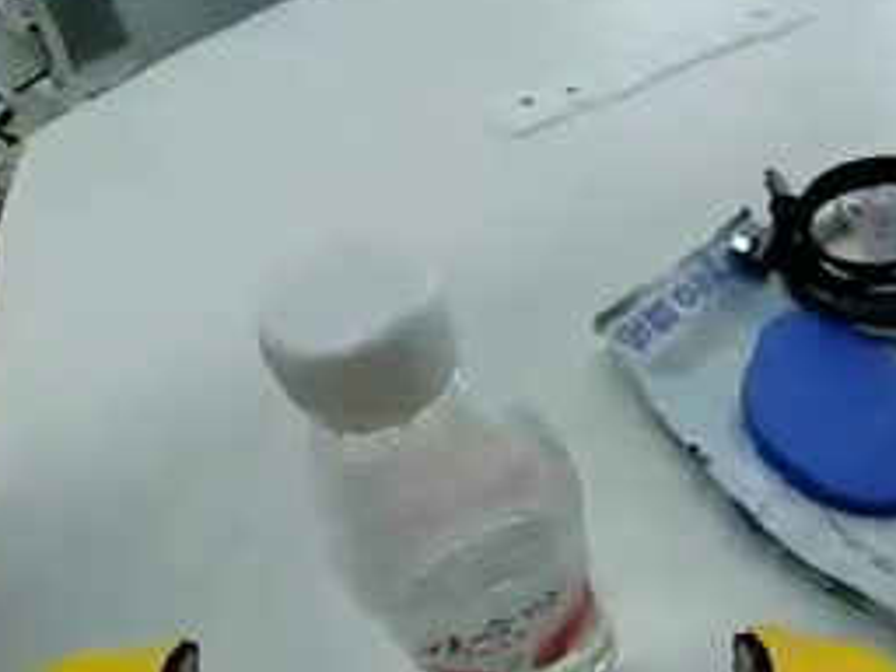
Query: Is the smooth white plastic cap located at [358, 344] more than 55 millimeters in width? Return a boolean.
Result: false
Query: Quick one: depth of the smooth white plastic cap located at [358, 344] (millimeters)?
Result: Along the camera's viewing axis, the smooth white plastic cap located at [358, 344] is 110 millimeters out.
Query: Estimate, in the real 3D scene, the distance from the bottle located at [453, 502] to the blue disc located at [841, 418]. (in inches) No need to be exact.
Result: The actual distance between the bottle located at [453, 502] and the blue disc located at [841, 418] is close to 8 inches.
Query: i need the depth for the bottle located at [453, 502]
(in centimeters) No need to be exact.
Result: The camera sees the bottle located at [453, 502] at a depth of 13 centimeters.
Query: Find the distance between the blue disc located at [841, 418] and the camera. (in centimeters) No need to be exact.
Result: The blue disc located at [841, 418] has a depth from the camera of 26 centimeters.
